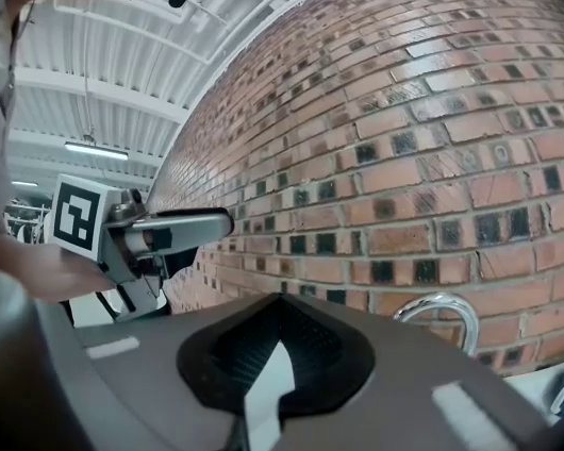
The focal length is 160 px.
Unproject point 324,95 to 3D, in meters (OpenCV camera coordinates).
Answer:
(0.118, -0.359, 0.359)

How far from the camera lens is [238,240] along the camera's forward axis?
0.57m

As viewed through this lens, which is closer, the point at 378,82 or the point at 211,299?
the point at 378,82

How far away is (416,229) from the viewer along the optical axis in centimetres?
23.4

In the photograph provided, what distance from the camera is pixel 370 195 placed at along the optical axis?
29.1 cm

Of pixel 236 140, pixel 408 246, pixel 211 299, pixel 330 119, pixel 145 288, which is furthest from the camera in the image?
pixel 211 299

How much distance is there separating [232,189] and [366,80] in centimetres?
57.3

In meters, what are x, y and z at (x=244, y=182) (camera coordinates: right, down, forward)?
(-0.139, -0.158, 0.569)

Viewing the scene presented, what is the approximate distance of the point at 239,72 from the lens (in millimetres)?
721

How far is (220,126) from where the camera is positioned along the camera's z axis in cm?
77.5

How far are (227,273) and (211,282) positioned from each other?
0.17 metres

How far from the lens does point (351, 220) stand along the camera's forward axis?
0.32 m

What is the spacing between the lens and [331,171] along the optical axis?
1.142 ft

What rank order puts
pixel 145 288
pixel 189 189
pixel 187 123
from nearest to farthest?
1. pixel 145 288
2. pixel 189 189
3. pixel 187 123

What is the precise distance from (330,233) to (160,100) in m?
2.74

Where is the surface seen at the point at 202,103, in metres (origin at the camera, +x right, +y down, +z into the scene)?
(-0.724, -1.106, 1.147)

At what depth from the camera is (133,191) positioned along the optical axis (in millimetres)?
144

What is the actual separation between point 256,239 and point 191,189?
79.1 centimetres

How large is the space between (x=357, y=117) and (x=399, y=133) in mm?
106

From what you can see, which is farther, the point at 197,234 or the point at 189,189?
the point at 189,189

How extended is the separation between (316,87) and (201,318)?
56.4 centimetres

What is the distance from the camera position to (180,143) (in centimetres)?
150.8

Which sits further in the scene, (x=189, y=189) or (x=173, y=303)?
(x=173, y=303)
